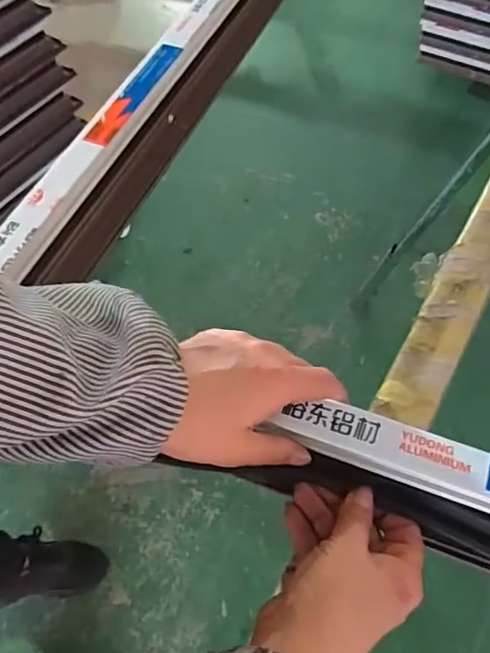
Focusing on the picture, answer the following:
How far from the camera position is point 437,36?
1.755 m

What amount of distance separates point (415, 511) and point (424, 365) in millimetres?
129

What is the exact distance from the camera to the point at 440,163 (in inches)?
63.82

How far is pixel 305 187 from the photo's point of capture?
1.697m

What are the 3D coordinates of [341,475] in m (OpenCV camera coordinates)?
(0.062, 0.094, 0.354)

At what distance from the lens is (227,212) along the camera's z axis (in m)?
1.684

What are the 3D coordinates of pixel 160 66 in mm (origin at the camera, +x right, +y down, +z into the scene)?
(-80, -251, 557)

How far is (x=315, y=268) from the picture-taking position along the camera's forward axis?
1.536 meters

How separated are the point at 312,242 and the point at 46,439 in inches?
53.23

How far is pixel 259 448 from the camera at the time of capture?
1.082ft

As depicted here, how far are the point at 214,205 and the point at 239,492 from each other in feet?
2.865

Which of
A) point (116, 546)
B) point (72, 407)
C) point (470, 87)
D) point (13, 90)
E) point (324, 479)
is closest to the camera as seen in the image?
point (72, 407)

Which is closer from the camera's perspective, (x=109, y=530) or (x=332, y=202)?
(x=109, y=530)

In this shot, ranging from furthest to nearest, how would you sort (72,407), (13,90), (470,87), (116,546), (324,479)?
(470,87) > (13,90) > (116,546) > (324,479) > (72,407)

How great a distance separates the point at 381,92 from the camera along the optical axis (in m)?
2.057

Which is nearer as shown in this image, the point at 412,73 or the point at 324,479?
the point at 324,479

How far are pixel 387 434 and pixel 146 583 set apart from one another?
3.031ft

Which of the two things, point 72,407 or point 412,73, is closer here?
point 72,407

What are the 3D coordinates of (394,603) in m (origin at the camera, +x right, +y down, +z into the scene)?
(0.080, 0.147, 0.294)

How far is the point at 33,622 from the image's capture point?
1061mm

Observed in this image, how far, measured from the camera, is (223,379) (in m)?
0.314

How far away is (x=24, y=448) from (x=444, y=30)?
1.876 metres

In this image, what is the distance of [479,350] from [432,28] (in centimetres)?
107.8
